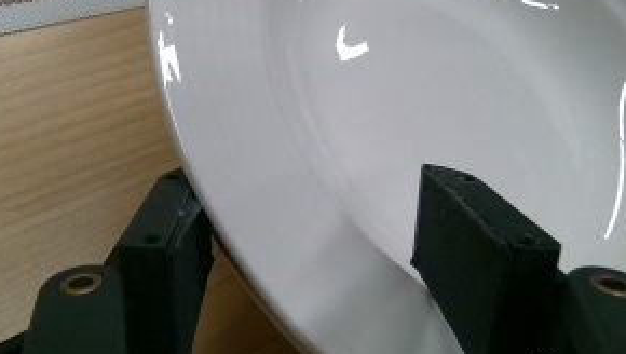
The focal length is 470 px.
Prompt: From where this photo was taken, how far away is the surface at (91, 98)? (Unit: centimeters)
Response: Roughly 16.0cm.

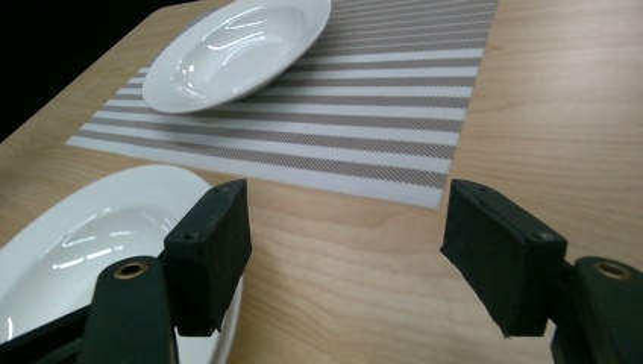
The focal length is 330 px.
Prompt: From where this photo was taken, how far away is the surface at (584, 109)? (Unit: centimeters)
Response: Roughly 19.2cm.

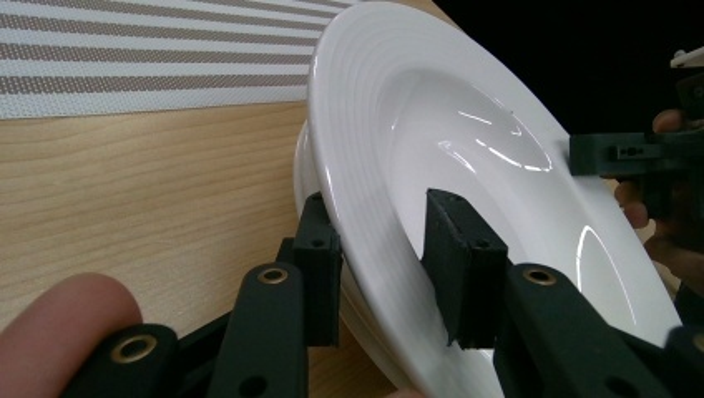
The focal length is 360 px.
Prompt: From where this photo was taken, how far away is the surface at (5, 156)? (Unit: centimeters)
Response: Roughly 13.4cm.

